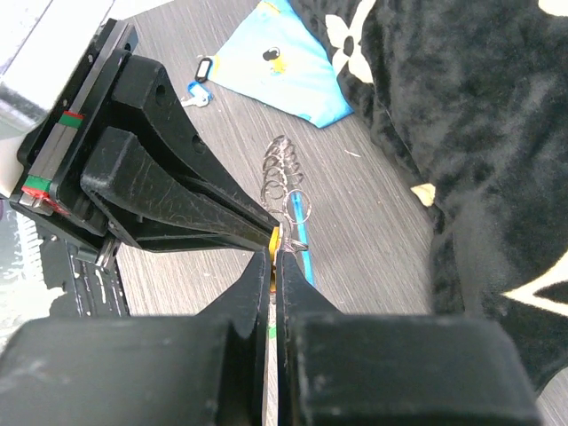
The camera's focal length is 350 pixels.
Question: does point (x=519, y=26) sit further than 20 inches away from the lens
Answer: No.

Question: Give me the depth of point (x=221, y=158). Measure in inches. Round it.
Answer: 21

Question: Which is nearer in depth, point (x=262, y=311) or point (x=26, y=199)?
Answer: point (x=262, y=311)

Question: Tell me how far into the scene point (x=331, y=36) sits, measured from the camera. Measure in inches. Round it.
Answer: 20

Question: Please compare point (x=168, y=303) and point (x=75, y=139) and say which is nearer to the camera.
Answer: point (x=75, y=139)

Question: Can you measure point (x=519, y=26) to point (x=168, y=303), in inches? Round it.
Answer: 19

